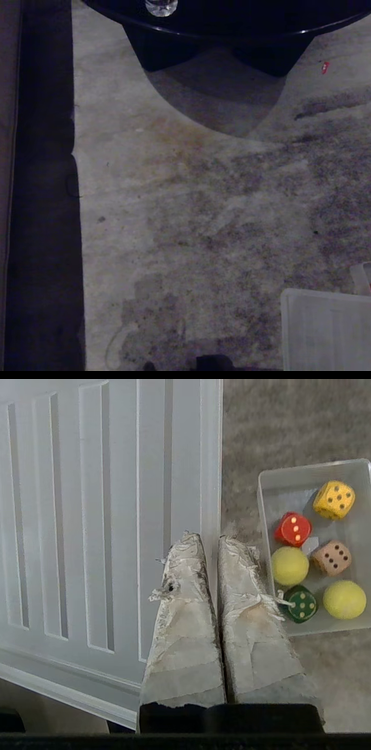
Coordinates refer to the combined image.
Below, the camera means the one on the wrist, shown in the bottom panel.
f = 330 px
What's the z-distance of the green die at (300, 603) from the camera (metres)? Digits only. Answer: 0.550
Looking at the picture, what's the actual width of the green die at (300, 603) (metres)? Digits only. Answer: 0.058
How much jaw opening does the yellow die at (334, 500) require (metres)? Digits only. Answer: 0.059
